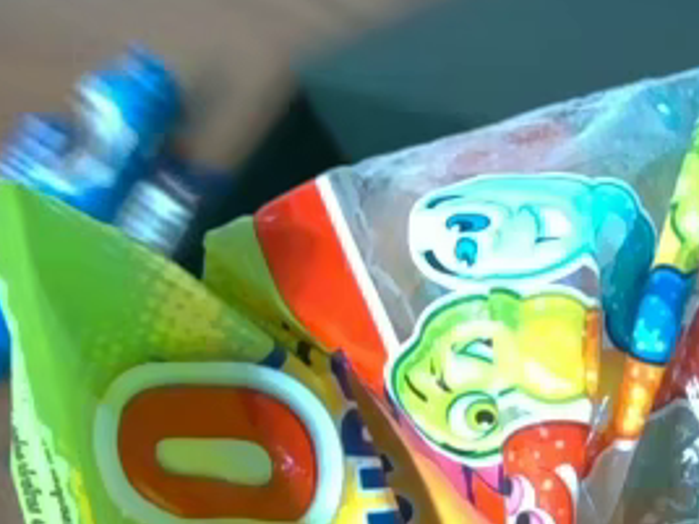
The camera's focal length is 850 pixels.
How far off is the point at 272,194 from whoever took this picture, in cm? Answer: 36.6
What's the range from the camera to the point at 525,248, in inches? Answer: 4.3
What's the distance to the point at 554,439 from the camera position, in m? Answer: 0.098
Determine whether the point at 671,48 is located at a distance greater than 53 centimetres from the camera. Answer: No.
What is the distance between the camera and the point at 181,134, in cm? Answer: 48.5
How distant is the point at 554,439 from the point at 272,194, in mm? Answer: 278
